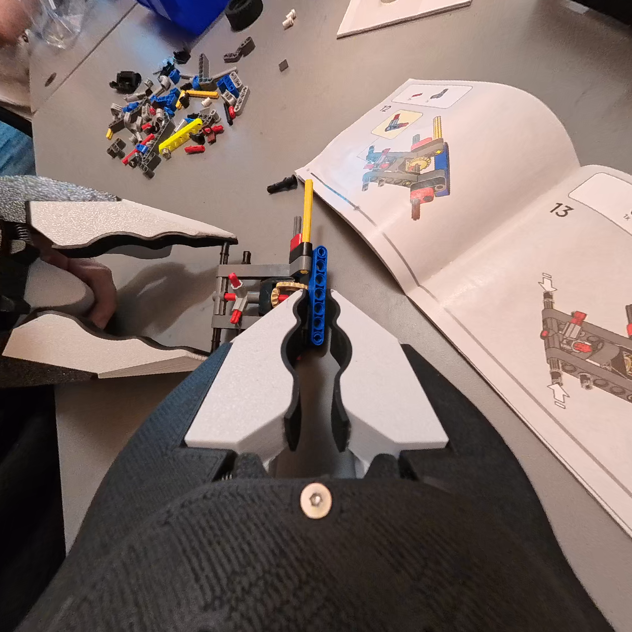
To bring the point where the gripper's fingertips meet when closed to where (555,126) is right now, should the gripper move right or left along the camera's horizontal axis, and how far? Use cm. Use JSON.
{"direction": "right", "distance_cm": 11.4}

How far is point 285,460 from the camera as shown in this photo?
0.141m

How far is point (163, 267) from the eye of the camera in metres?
0.227

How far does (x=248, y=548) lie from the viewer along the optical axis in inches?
1.72

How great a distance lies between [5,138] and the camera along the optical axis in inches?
120.93

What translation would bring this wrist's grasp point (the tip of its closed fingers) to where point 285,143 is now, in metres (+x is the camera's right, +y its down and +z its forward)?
(-0.025, -0.128, 0.065)

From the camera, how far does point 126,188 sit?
29.0 centimetres

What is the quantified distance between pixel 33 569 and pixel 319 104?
0.381 meters

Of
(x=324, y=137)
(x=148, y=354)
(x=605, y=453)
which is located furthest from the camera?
(x=324, y=137)

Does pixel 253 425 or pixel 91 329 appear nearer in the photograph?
pixel 253 425

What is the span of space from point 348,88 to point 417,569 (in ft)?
0.911

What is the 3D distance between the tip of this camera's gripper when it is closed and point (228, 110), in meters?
0.225

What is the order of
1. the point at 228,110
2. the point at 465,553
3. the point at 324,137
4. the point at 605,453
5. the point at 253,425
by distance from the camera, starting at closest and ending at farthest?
the point at 465,553, the point at 253,425, the point at 605,453, the point at 324,137, the point at 228,110

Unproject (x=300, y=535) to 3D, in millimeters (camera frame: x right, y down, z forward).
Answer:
(-3, 37, 45)

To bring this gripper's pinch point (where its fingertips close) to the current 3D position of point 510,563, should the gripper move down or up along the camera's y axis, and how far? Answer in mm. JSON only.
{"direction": "down", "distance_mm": 54}

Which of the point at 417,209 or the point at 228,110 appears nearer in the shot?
the point at 417,209

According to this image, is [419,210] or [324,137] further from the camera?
[324,137]

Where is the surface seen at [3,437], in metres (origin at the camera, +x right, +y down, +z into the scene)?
(-0.230, 0.090, 0.195)

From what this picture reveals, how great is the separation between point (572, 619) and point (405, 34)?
1.022 feet

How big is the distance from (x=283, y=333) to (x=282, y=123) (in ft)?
0.703

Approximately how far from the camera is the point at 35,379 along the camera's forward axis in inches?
5.16

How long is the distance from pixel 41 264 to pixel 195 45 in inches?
14.17

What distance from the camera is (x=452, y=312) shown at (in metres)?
0.132

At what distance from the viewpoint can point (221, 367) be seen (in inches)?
3.31

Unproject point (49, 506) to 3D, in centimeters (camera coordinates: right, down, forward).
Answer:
(-18.9, 13.5, 18.8)

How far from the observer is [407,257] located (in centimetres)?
13.6

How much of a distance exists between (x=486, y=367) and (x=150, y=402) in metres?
0.208
